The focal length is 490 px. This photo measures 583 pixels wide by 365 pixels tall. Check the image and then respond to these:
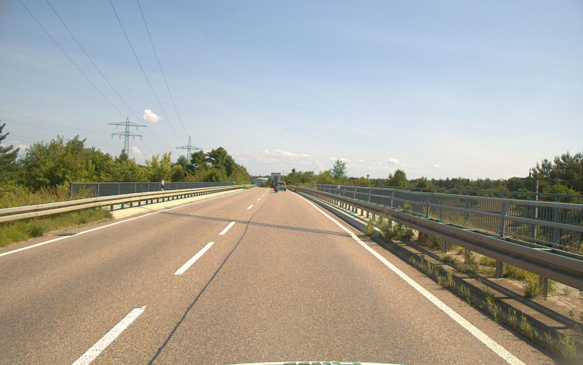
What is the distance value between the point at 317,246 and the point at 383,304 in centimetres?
577

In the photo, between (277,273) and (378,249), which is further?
(378,249)

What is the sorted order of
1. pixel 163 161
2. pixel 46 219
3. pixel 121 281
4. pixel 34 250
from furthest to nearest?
pixel 163 161
pixel 46 219
pixel 34 250
pixel 121 281

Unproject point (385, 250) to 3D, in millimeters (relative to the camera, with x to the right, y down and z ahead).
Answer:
(2101, 1585, 11574)

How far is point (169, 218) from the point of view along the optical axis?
65.1ft

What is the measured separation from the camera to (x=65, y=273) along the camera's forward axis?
8.34 m

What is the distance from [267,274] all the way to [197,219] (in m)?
11.6

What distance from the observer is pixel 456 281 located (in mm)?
7636

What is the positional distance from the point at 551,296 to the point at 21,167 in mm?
73973

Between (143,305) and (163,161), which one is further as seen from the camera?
(163,161)

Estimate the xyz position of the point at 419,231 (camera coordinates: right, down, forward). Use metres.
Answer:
(2.84, 1.13, 11.29)

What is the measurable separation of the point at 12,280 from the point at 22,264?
154cm

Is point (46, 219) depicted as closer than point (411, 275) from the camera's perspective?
No

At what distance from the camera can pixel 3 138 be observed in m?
55.6

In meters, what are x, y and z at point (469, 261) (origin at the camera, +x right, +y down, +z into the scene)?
(2.94, 1.33, 8.33)

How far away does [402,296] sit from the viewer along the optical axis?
691 cm

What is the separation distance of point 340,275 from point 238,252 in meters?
3.15

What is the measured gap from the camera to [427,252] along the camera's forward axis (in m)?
10.7

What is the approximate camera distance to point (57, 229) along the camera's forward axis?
1372cm

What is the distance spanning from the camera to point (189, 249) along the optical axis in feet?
37.3

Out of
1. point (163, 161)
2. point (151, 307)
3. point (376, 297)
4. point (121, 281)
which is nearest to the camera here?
point (151, 307)

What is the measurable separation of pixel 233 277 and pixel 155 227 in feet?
29.1

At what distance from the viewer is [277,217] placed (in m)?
21.3
